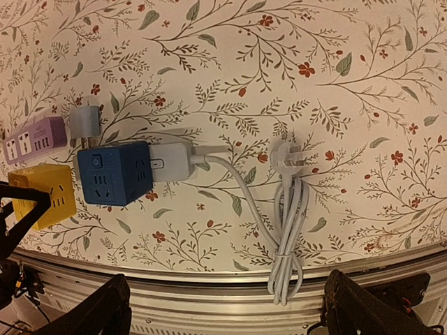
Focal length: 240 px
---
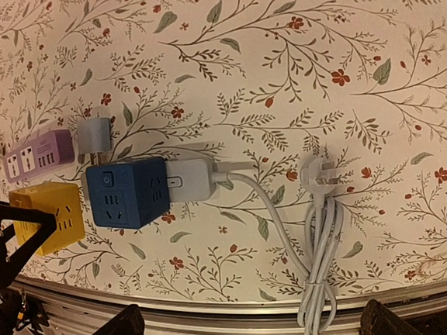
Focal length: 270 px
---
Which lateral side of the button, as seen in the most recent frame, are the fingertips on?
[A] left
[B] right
B
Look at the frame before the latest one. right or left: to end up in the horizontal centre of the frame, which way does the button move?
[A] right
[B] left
A
